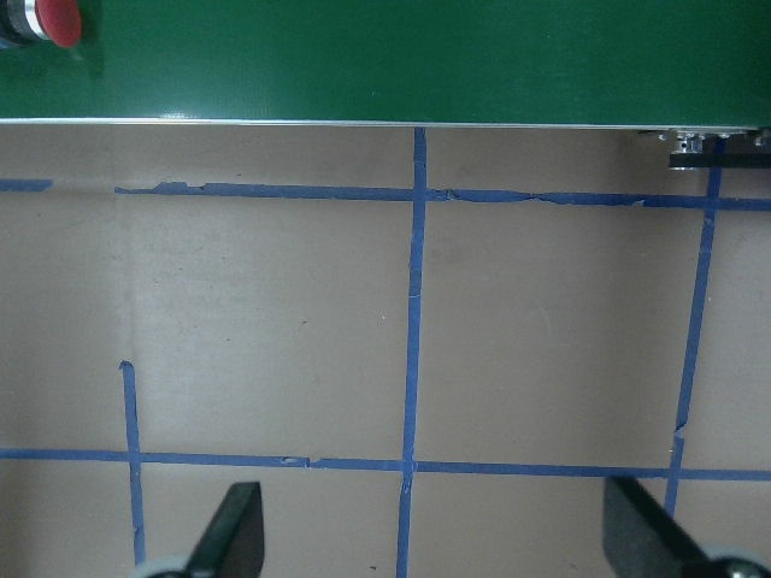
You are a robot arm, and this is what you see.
Q1. In the tool frame, where vertically is the red button at (57, 21) compared with the gripper's line of pointing?
A1. Approximately 0.210 meters up.

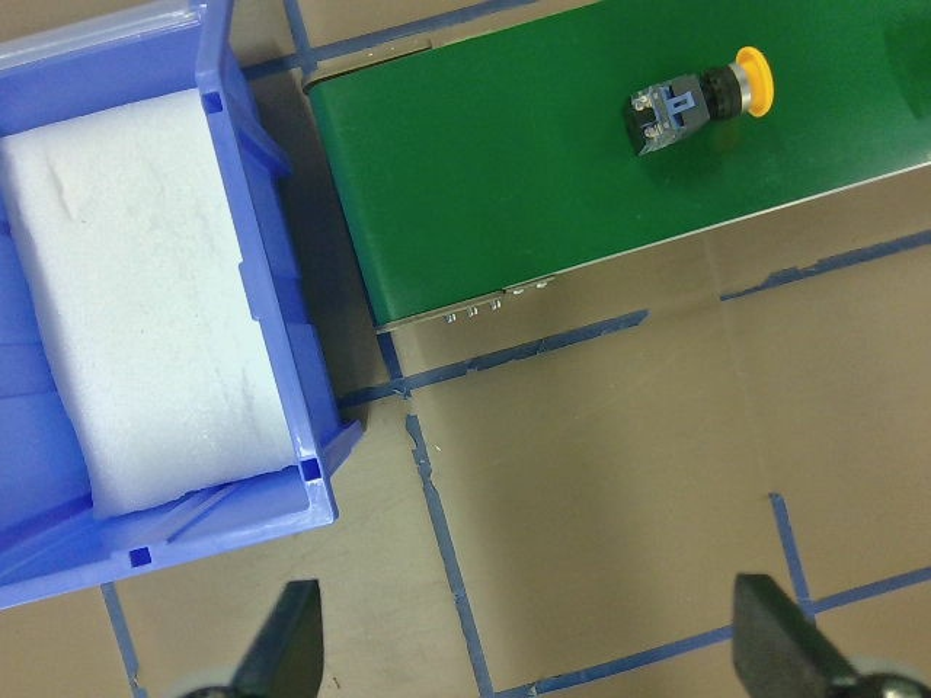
Q2. In the tool frame, where vertically is the blue bin at (156, 50) compared with the gripper's line of pointing?
A2. Approximately 0.212 meters up.

